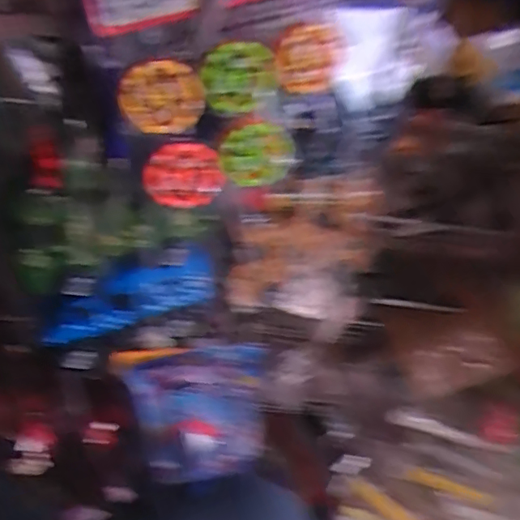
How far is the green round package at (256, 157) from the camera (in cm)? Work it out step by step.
Edge pixels: (218, 152), (295, 152)
Physical size ≈ 5.2 cm
Apparent size = 295 - 218 = 77 px
Focal length ≈ 520 px
Distance from the camera = focal length × physical size / apparent size = 520 × 5.2 / 77 = 35.1 cm
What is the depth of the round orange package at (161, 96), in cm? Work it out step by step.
Edge pixels: (117, 96), (205, 96)
Physical size ≈ 5.3 cm
Apparent size = 205 - 117 = 88 px
Distance from the camera = focal length × physical size / apparent size = 520 × 5.3 / 88 = 31.3 cm
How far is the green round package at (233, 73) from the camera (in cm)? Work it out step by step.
Edge pixels: (201, 78), (276, 78)
Physical size ≈ 4.8 cm
Apparent size = 276 - 201 = 75 px
Distance from the camera = focal length × physical size / apparent size = 520 × 4.8 / 75 = 33.3 cm
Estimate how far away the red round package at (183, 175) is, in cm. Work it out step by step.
Edge pixels: (141, 177), (225, 177)
Physical size ≈ 5.5 cm
Apparent size = 225 - 141 = 84 px
Distance from the camera = focal length × physical size / apparent size = 520 × 5.5 / 84 = 34.0 cm
